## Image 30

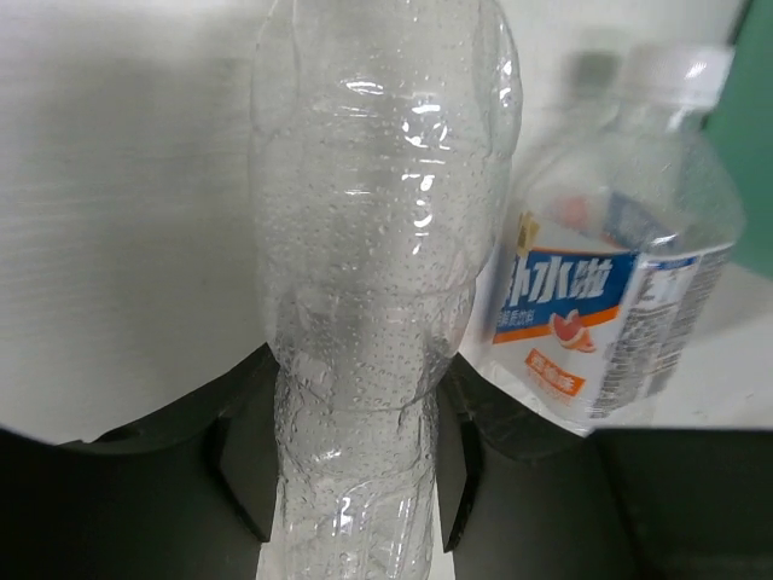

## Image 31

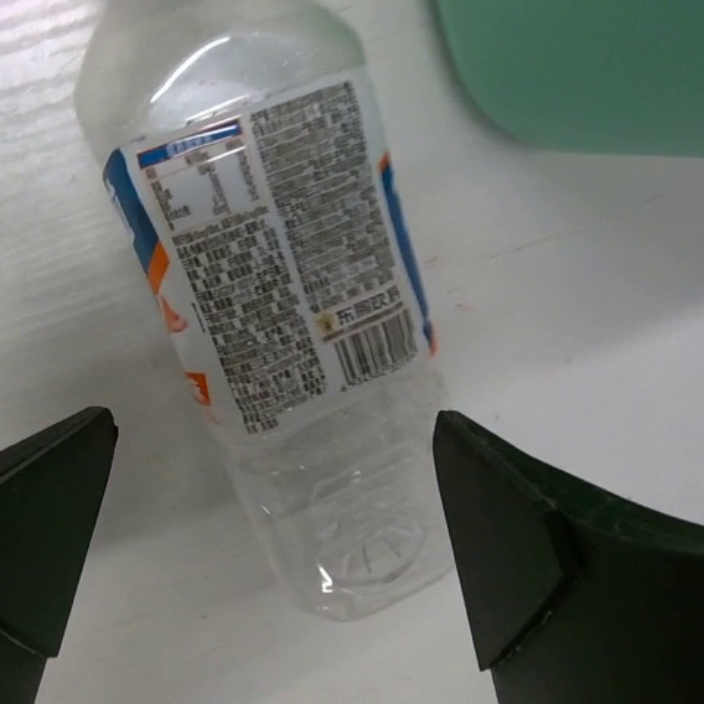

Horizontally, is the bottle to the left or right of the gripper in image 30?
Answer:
Right
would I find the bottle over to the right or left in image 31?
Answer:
Left
